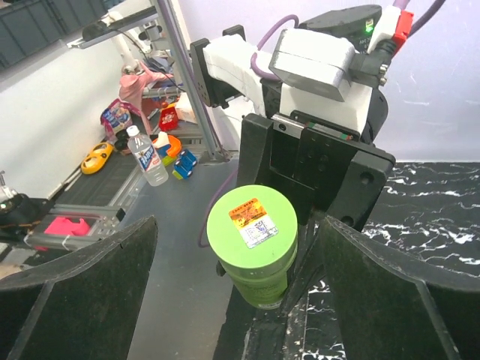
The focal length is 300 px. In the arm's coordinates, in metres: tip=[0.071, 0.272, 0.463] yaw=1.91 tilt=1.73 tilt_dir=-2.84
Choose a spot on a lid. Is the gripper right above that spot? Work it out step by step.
Lid: pixel (252, 211)
Going straight down, the gripper lands at: (241, 235)
Error right in the picture ≈ 0.007 m
Error up in the picture ≈ 0.013 m
Picture right, in the arm's axes = (cos(yaw), sin(yaw)) = (cos(1.91), sin(1.91)) = (-0.333, 0.943)
Picture up, in the arm's axes = (-sin(yaw), cos(yaw)) = (-0.943, -0.333)
Move = error right · picture right + error up · picture up = 0.007 · (-0.333, 0.943) + 0.013 · (-0.943, -0.333) = (-0.015, 0.002) m
Target = tip + move = (0.071, 0.272) + (-0.015, 0.002) = (0.056, 0.274) m
Length of the move = √((-0.015)² + 0.002²) = 0.015 m
Lined up (within 0.02 m)? 0.015 < 0.02, so yes
